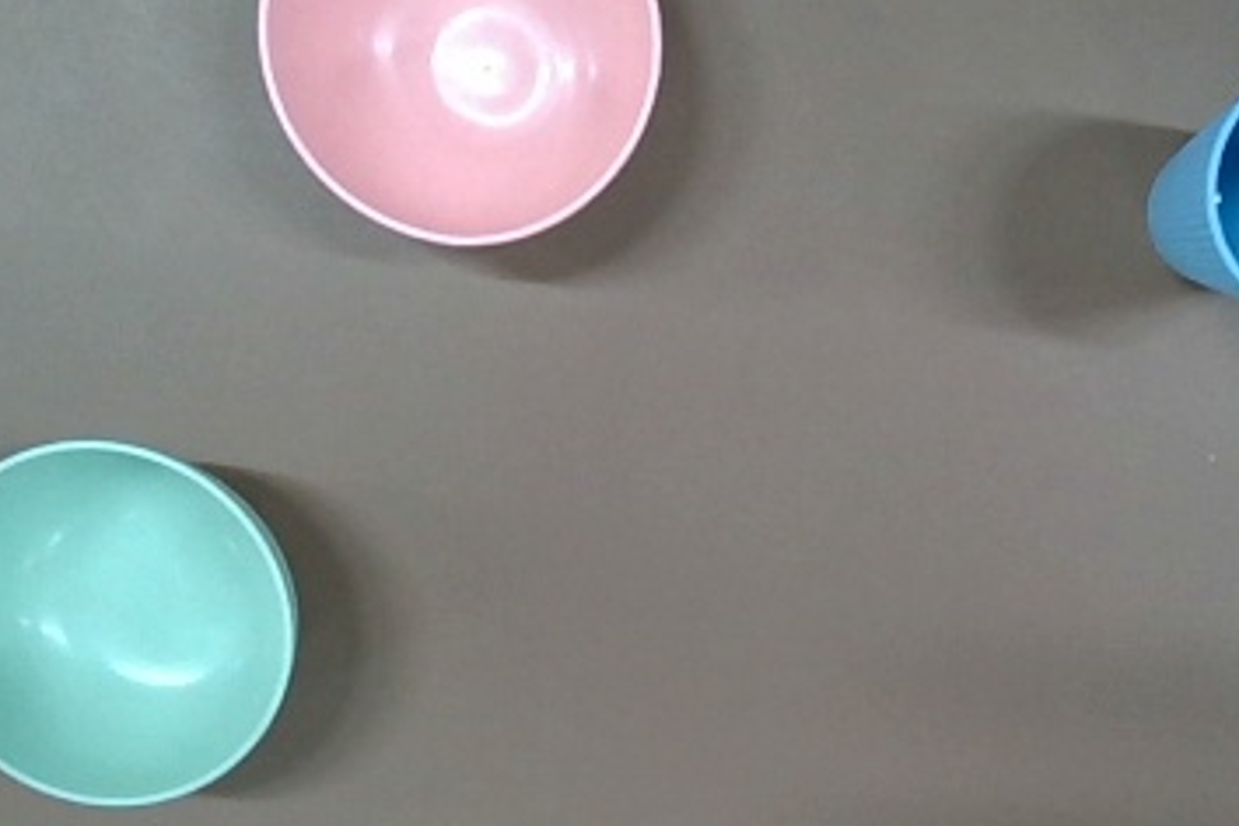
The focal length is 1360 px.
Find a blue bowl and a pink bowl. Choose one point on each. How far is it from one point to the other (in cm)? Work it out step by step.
Blue bowl: pixel (99, 596), depth ≈ 53.1 cm
Pink bowl: pixel (460, 1), depth ≈ 49.2 cm
Gap in the image plane ≈ 26.6 cm
Depth gap = 53.1 - 49.2 = 3.9 cm
Total distance = √(gap in the image plane² + depth gap²) = √(26.6² + 3.9²) = 26.9 cm
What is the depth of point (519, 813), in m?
0.558
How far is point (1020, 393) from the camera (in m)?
0.537
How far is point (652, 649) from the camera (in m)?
0.548
